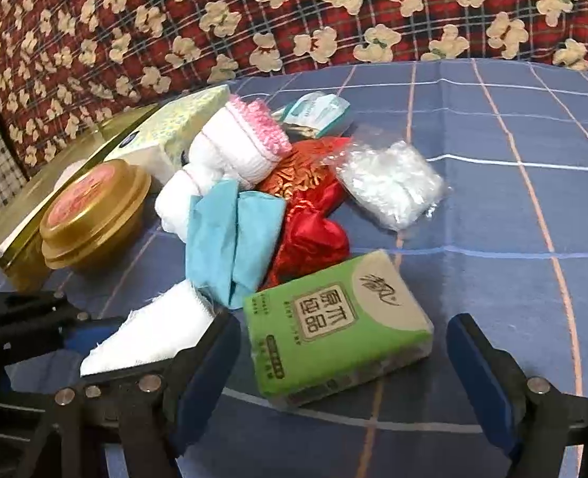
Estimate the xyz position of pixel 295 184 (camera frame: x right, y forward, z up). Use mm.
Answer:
(0, 186, 31)

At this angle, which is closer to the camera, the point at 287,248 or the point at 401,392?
the point at 401,392

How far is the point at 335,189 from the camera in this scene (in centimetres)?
19.1

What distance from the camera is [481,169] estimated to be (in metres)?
0.20

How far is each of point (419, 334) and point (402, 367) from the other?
0.97 inches

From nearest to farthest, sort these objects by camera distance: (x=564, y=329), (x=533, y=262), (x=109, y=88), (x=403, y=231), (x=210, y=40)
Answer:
(x=564, y=329) → (x=533, y=262) → (x=403, y=231) → (x=210, y=40) → (x=109, y=88)

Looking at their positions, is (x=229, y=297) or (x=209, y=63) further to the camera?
(x=209, y=63)

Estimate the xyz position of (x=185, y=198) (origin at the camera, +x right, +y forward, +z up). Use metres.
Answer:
(-0.066, 0.188, 0.023)

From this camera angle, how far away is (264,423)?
4.75 inches

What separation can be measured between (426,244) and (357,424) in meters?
0.10

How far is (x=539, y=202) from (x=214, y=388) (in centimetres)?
20.1

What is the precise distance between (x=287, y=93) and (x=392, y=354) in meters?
0.38

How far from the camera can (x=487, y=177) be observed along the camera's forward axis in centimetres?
18.9

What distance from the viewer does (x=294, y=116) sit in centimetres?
25.0

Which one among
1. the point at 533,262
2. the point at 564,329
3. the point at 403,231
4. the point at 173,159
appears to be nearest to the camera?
the point at 564,329

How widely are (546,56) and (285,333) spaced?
52.0 centimetres

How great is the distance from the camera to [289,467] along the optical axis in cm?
10.4

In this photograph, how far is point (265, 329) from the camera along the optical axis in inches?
4.87

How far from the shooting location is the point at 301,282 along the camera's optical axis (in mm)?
135

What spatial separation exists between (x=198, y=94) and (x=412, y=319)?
0.31 meters

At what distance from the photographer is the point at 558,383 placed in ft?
0.29

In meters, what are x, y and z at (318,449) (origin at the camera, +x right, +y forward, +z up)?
(0.006, 0.107, -0.081)

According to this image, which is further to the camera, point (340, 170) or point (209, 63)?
point (209, 63)
